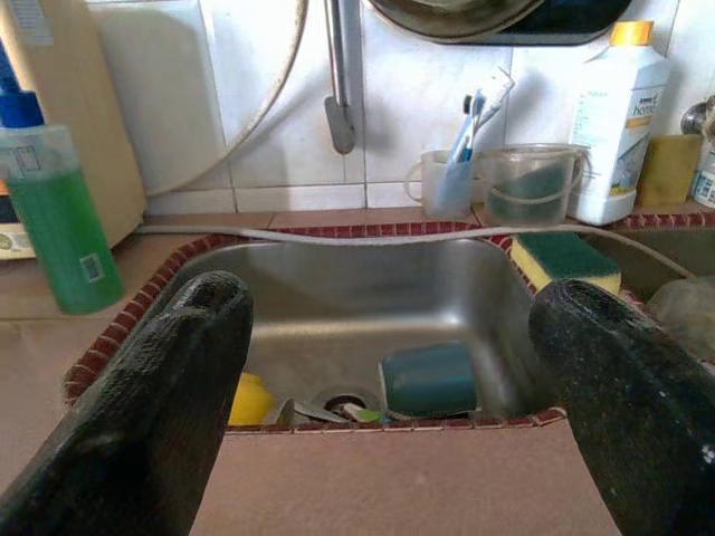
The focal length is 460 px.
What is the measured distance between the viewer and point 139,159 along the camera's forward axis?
61.2 cm

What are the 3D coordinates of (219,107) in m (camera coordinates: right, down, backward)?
(-0.184, -0.205, -0.583)

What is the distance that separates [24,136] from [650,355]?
44.1cm

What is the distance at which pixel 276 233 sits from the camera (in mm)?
573

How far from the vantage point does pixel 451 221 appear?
588 mm

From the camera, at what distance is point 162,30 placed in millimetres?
543

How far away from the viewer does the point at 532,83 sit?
0.570 m

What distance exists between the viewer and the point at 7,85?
0.351 m

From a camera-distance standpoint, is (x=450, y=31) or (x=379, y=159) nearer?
(x=450, y=31)

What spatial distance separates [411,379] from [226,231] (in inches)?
11.78

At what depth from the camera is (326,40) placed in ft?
1.785

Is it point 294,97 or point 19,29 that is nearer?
point 19,29

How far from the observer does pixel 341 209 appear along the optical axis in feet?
2.118

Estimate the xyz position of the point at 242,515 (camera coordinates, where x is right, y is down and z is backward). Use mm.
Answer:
(-64, 134, -241)

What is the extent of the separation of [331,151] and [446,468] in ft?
1.484

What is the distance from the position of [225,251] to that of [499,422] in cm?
40.2

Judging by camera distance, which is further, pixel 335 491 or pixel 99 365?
pixel 99 365

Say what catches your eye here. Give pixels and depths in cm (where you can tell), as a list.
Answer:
- clear tub [533, 184]
- beige appliance [78, 101]: 46.3 cm
- teal cup [430, 379]: 46.6 cm
- hose [336, 240]: 56.6 cm
- tap [337, 78]: 53.9 cm
- white bottle [622, 117]: 49.3 cm
